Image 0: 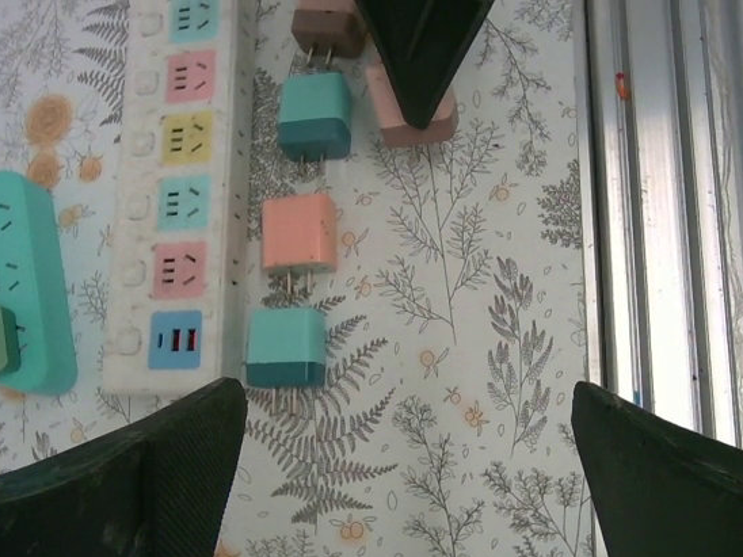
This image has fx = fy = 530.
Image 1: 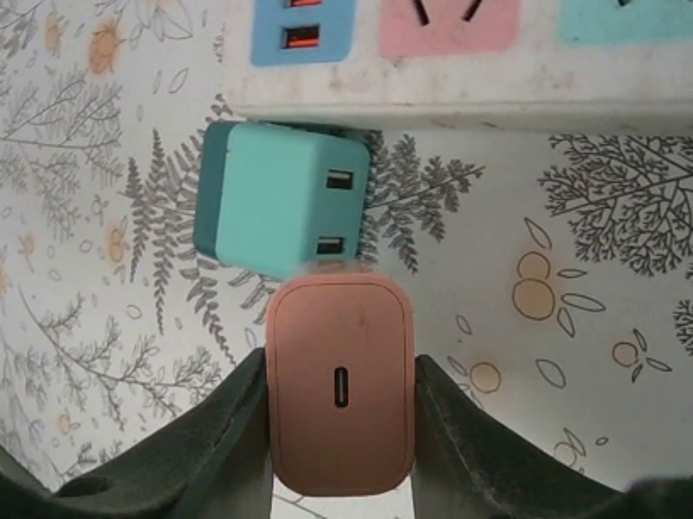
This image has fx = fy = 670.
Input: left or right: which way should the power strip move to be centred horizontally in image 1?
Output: left
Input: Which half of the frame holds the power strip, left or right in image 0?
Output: left
